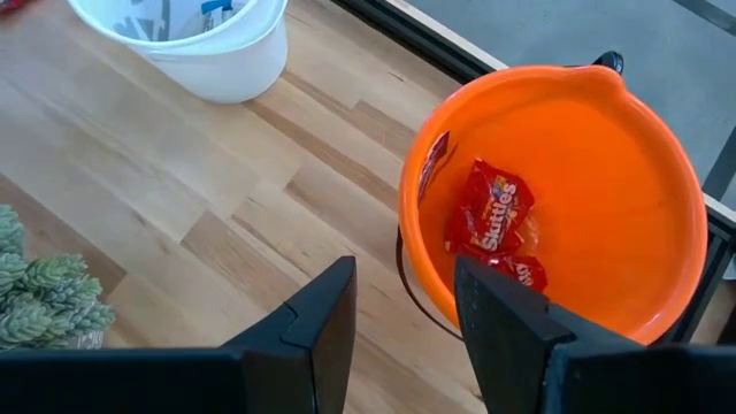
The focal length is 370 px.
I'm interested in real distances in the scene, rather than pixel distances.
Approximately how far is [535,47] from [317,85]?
4.121 feet

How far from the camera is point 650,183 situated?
0.23 metres

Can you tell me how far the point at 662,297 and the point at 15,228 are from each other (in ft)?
1.25

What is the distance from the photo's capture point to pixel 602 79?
0.21 m

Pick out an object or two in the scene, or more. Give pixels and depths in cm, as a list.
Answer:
- orange bucket (644, 208): 23.0 cm

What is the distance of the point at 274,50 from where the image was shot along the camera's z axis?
1.019 ft

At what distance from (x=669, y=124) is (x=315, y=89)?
4.764 feet

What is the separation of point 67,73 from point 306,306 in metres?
0.43

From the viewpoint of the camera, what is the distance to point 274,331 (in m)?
0.06

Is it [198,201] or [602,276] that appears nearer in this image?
[602,276]

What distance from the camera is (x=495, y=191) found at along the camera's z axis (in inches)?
12.19

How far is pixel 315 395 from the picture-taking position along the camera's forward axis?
0.06 m

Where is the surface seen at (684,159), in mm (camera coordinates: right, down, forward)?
(175, -27, 208)

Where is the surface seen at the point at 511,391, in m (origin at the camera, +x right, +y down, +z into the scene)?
(0.026, 0.036, 0.072)

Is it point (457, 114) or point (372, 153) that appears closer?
point (457, 114)

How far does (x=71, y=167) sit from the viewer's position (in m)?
0.34

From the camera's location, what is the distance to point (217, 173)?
13.33 inches
